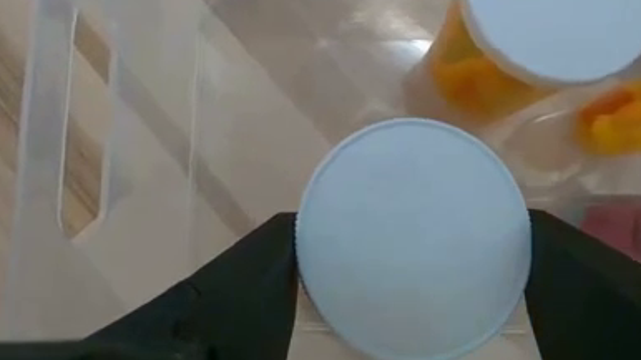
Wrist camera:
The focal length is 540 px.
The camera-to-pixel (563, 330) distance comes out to 8 cm.
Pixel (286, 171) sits 19 cm from the camera.
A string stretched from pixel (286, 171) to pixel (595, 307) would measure 13 cm.
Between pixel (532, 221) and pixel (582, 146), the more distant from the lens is pixel (582, 146).
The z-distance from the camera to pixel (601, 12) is 12 cm.
